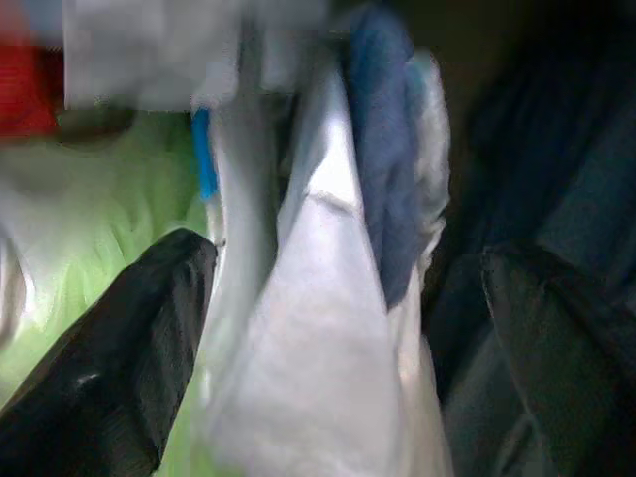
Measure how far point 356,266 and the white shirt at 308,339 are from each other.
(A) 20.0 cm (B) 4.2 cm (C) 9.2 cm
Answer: B
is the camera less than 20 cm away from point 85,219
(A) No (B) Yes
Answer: A
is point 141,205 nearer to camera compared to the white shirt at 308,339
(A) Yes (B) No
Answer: B
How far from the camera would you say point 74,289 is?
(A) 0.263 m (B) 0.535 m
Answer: A
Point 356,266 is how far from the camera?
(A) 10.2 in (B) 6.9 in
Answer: B
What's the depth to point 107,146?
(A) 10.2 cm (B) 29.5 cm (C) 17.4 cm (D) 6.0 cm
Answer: B
